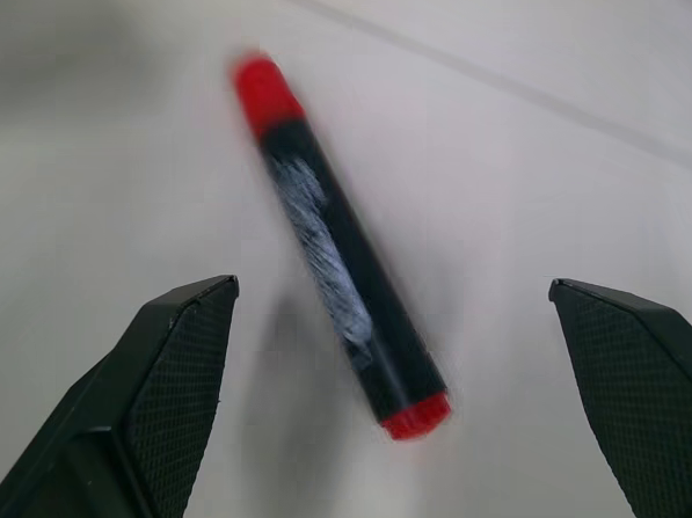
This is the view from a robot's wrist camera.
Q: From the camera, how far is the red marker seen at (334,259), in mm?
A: It's roughly 120 mm from the lens.
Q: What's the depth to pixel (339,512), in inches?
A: About 4.1 in.
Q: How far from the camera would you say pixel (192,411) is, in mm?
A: Approximately 75 mm.
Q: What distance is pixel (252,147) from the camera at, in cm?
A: The camera is 14.9 cm from pixel (252,147).
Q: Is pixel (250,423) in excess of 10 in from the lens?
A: no
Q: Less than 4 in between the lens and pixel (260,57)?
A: no
